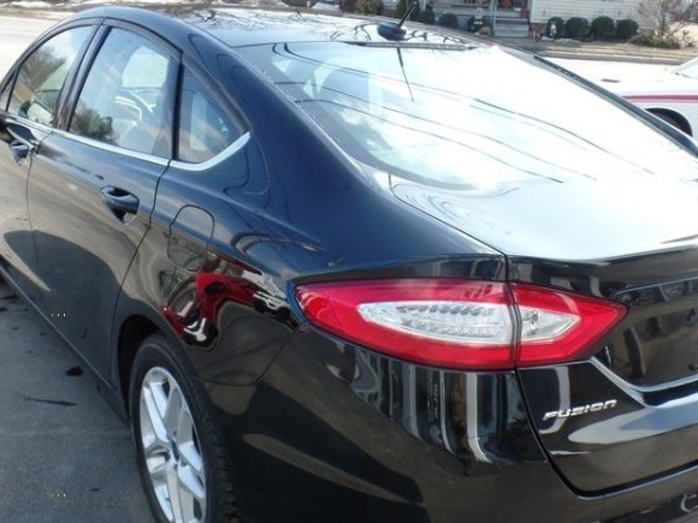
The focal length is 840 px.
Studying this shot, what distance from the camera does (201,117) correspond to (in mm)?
2708

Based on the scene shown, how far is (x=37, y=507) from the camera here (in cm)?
303

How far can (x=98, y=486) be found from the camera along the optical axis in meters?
3.18

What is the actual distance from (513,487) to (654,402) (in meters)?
0.44

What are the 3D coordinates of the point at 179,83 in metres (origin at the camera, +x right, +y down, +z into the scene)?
(-0.55, -0.58, 2.85)

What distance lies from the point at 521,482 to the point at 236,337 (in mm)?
836

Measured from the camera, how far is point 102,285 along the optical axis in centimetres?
302

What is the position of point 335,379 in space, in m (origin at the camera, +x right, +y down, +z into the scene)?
(-0.03, 0.27, 1.93)

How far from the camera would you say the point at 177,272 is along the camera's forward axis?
2.48 m

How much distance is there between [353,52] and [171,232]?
988 millimetres

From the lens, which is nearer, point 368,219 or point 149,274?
point 368,219

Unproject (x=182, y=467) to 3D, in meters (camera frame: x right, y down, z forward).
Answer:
(-0.53, 0.65, 2.65)

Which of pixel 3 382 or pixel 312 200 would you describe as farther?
pixel 3 382

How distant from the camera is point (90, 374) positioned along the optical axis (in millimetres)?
3354

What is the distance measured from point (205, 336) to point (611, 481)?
1145 mm

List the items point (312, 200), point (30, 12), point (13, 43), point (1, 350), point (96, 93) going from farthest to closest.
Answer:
point (30, 12)
point (13, 43)
point (1, 350)
point (96, 93)
point (312, 200)

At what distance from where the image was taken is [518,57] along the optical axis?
3554 mm

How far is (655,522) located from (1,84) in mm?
4072

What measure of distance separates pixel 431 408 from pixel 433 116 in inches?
48.3

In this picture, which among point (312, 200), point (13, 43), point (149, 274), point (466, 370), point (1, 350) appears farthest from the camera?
point (13, 43)

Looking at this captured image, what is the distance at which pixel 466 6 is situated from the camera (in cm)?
3247

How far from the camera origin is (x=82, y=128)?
339cm

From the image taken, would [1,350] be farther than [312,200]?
Yes
